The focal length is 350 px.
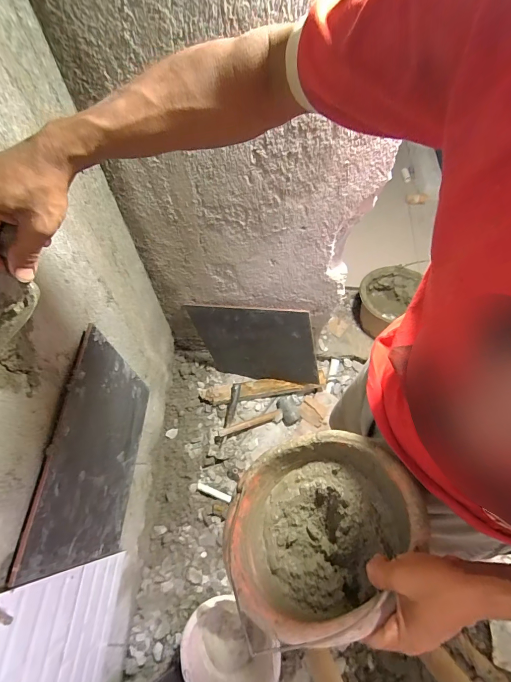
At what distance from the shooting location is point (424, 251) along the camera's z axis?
2.097 m

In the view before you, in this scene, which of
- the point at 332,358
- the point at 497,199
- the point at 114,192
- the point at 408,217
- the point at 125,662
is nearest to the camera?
the point at 497,199

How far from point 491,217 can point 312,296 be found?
793mm

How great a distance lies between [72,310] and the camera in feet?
1.999

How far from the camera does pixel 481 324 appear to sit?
249 mm

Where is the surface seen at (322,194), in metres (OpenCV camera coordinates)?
(0.132, -0.291, 0.685)

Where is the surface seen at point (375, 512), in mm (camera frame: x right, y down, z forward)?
(169, 241, 485)

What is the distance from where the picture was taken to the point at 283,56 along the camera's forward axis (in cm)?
30.6

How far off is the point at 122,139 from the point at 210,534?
46.21 inches

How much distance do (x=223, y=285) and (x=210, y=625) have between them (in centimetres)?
95.8

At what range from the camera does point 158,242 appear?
2.812 ft

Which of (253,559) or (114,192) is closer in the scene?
(253,559)

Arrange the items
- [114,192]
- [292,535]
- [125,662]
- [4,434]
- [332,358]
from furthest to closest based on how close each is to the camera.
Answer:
[332,358] → [125,662] → [114,192] → [292,535] → [4,434]

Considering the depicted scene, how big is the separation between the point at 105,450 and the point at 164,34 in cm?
72.3

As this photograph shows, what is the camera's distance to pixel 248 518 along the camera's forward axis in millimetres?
517

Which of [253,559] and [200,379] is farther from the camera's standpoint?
[200,379]

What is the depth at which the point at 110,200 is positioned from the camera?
732 mm

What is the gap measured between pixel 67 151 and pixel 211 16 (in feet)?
1.002

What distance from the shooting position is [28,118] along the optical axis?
1.528 feet

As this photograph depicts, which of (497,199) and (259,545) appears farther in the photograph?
(259,545)

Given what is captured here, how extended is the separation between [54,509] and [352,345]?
1155mm

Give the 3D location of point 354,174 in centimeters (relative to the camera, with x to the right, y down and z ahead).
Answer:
(18.4, -30.9, 64.1)

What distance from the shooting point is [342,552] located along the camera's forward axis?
0.479 meters
